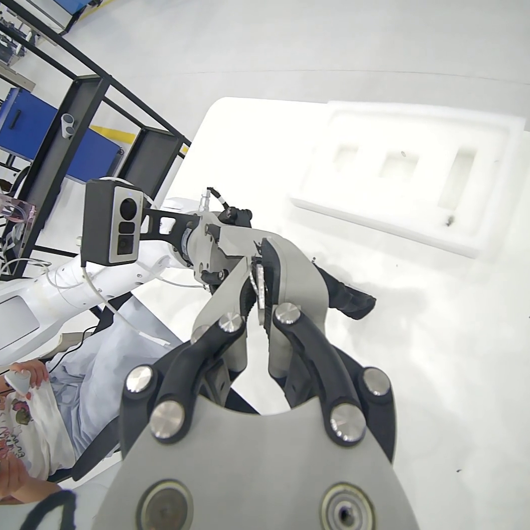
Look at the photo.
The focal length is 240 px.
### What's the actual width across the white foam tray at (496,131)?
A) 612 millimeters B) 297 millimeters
B)

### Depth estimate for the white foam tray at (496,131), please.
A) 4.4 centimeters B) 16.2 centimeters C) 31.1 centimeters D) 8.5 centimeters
C)

